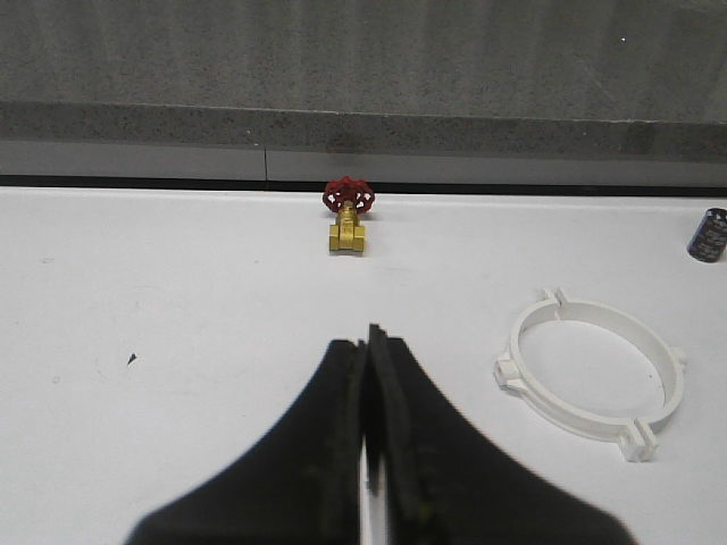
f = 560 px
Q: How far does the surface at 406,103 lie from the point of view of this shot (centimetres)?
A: About 57.1cm
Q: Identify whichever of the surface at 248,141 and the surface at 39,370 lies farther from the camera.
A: The surface at 248,141
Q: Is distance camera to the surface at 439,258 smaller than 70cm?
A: Yes
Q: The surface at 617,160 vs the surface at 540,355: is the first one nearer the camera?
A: No
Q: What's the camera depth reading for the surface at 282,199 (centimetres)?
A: About 60.2cm
